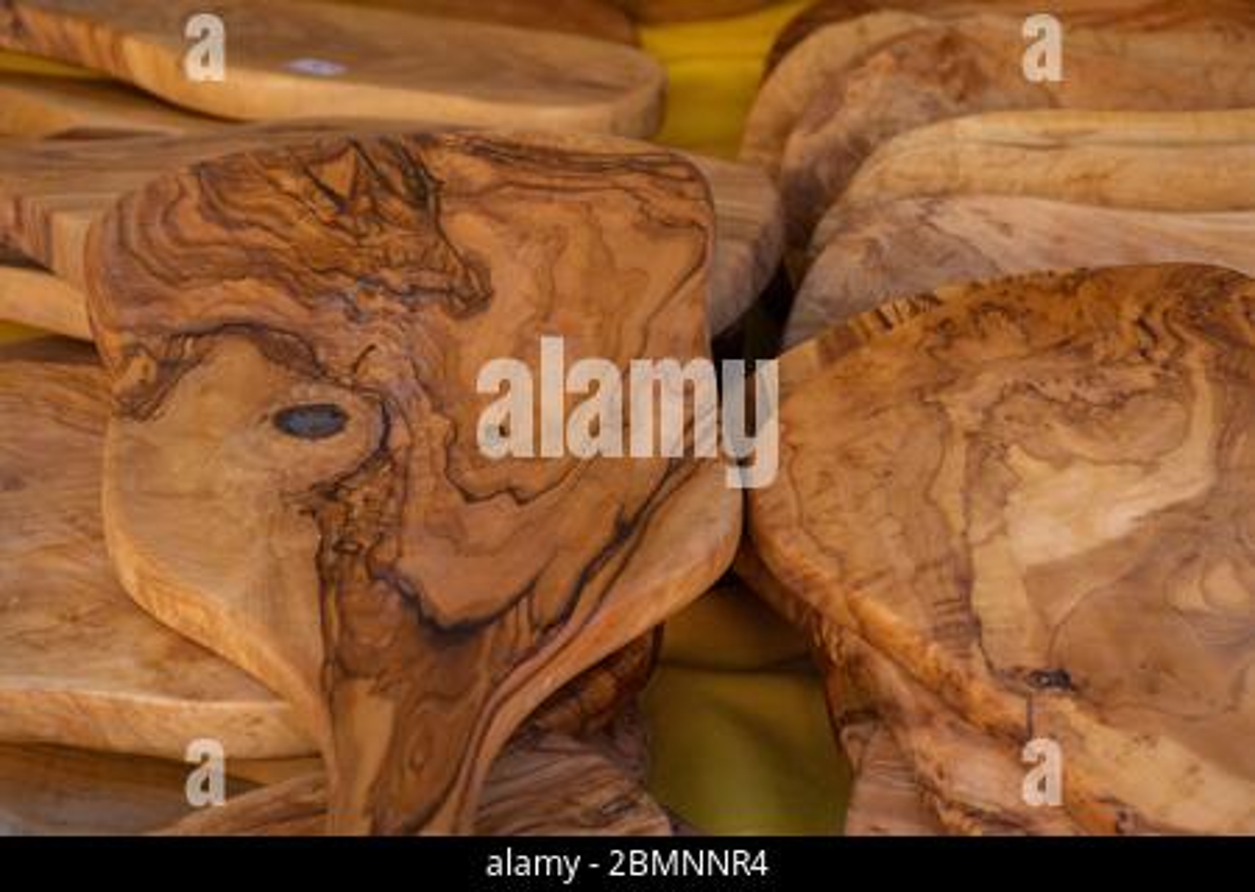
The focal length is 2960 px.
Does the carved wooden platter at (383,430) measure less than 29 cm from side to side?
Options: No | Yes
Yes
